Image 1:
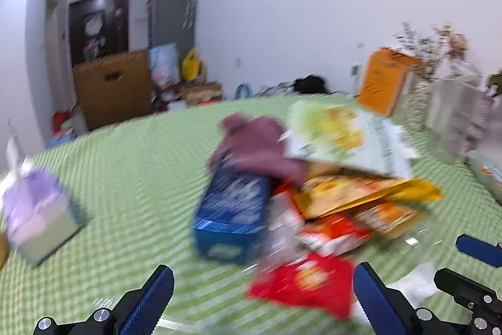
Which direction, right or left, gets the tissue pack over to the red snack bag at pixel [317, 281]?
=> right
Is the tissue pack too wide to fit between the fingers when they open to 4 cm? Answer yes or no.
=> yes
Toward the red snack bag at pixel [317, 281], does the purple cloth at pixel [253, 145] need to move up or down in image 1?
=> down
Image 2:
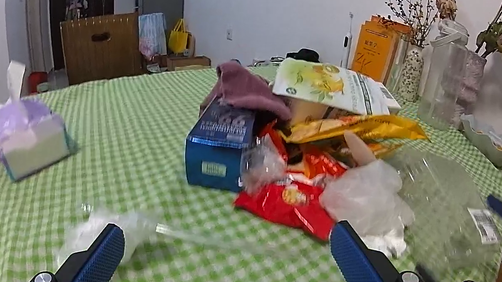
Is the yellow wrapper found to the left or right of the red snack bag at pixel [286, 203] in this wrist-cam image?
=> right
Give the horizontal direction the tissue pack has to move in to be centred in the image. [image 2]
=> right
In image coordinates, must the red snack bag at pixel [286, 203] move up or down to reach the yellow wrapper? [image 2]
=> up
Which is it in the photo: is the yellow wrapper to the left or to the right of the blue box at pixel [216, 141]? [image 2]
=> right
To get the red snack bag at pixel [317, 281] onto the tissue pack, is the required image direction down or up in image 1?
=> up
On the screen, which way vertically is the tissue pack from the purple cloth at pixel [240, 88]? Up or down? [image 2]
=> down
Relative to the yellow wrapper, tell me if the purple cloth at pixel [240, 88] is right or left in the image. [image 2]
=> left
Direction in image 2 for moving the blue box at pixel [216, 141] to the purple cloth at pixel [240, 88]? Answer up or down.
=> up
